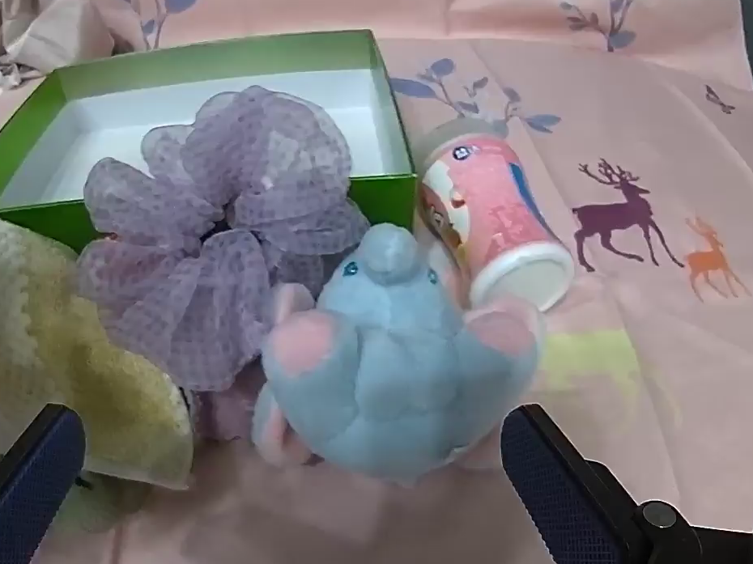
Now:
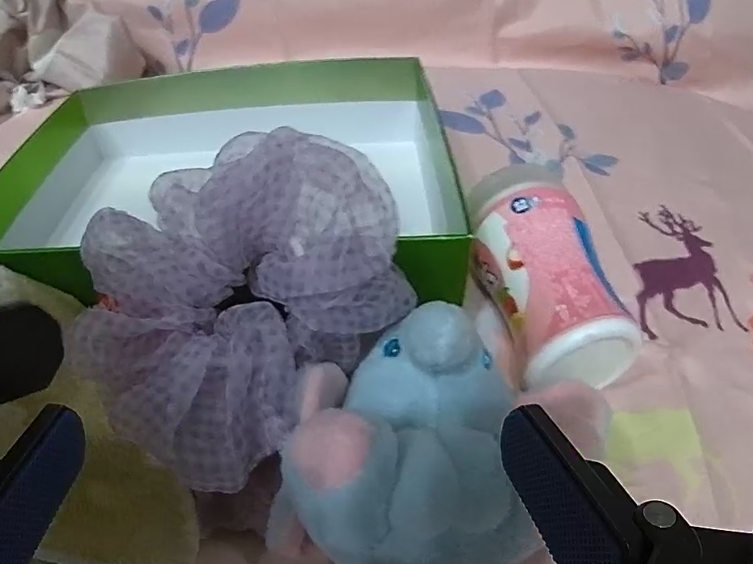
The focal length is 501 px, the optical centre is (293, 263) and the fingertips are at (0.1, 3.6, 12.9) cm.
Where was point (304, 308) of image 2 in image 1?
[276, 232]
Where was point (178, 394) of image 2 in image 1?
[173, 305]
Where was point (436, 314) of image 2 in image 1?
[384, 231]
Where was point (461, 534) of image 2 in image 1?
[417, 413]
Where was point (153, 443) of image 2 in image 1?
[152, 348]
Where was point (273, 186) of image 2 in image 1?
[246, 133]
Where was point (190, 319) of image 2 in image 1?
[180, 245]
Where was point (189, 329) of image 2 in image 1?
[179, 255]
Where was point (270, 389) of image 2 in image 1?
[250, 300]
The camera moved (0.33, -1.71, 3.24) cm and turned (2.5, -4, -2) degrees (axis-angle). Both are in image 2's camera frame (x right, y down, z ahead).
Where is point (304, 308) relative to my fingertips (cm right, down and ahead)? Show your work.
Match in image 1: (276, 232)
Lens distortion: small
With the camera's turn undone = (276, 232) rotated by (-2.5, 4, 2) degrees = (312, 254)
Disparity in y = 254 - 308 = -54 px
Pixels from centre = 254 - 263 = -9 px
Depth = (focal length * move down - pixels from centre * move ahead) / disparity = (501 * (-1.71) - (-9) * 3.24) / (-54) = (-856.71 - (-29.16)) / (-54) = -827.55 / (-54) = 15.3 cm
Right of the camera = (x - centre x) * depth / focal length = (304 - 293) * 15.3 / 501 = 0.3 cm
Down from the camera = (y - centre y) * depth / focal length = (308 - 263) * 15.3 / 501 = 1.4 cm
Offset = (right, down, depth) - fingertips = (0.3, 1.4, 15.3) - (0.1, 3.6, 12.9) = (0.2, -2.2, 2.4) cm
Between the fingers? no
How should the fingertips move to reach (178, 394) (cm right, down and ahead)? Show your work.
Match in image 1: (173, 305)
Lens distortion: small
With the camera's turn undone = (173, 305) rotated by (-2.5, 4, 2) degrees = (207, 323)
Disparity in y = 323 - 394 = -71 px
Pixels from centre = 323 - 263 = 60 px
Depth = (focal length * move down - pixels from centre * move ahead) / disparity = (501 * (-1.71) - 60 * 3.24) / (-71) = (-856.71 - 194.4) / (-71) = -1051.11 / (-71) = 14.8 cm
Right of the camera ≈ -3.5 cm
Down from the camera ≈ 4.0 cm
Offset = (right, down, depth) - fingertips = (-3.5, 4.0, 14.8) - (0.1, 3.6, 12.9) = (-3.6, 0.4, 1.9) cm
Between the fingers? no
